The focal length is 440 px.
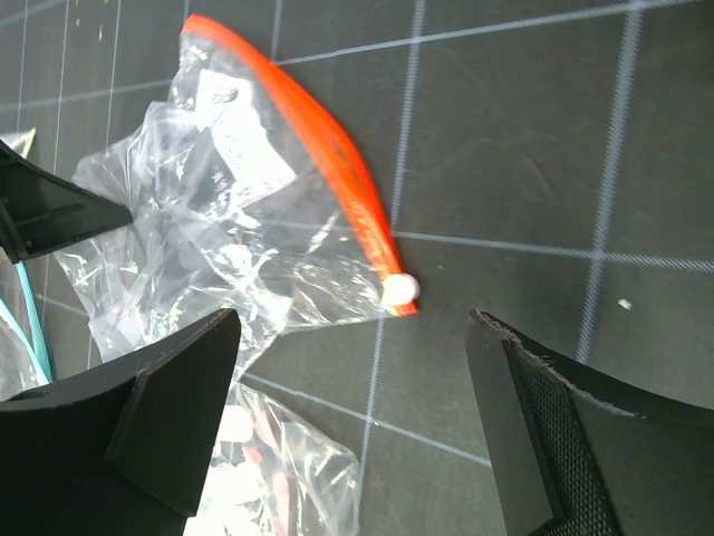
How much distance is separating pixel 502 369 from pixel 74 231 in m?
0.31

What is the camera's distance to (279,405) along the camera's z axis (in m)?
0.29

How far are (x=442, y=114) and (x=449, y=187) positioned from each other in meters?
0.04

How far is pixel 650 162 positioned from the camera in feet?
0.59

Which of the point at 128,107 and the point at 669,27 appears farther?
the point at 128,107

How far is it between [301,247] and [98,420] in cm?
21.2

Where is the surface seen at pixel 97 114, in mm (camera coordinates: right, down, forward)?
(-255, -149, 421)

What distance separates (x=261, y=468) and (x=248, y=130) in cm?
22.5

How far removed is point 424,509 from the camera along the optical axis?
0.23m

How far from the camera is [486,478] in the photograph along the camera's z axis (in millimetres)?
217

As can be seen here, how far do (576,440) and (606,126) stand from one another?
161 mm

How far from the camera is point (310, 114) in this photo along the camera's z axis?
0.26 metres

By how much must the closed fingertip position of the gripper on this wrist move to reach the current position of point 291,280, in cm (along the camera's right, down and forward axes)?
(-4.0, -0.9, 13.0)

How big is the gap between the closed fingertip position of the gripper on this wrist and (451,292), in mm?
93

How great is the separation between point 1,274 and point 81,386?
597mm

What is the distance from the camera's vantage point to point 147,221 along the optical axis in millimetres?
341

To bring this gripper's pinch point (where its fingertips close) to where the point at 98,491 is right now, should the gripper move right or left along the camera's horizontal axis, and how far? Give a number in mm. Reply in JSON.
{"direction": "left", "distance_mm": 39}

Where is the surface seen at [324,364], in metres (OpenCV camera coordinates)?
(-0.021, 0.060, 0.271)

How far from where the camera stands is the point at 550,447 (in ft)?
0.29

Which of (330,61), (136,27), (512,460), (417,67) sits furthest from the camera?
(136,27)

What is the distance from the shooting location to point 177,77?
33.6 cm

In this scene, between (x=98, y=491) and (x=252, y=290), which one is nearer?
(x=98, y=491)

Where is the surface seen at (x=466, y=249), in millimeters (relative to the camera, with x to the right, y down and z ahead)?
(55, -9, 223)

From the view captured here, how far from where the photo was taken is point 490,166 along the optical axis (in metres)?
0.22

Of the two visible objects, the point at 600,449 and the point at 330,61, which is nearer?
the point at 600,449

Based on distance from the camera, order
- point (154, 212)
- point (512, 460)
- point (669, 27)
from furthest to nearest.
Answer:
1. point (154, 212)
2. point (669, 27)
3. point (512, 460)

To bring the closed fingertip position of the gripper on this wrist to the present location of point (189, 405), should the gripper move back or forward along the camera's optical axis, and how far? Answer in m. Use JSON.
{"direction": "back", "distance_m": 0.045}
